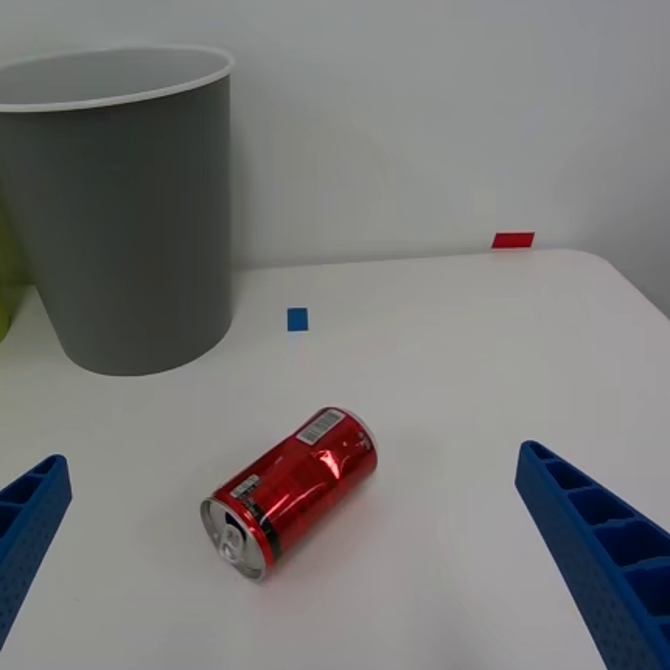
breadth of the can	5.0 cm
length (the can)	11.3 cm
Distance (the gray bin at [118, 198], the can at [265, 512])	22.5 cm
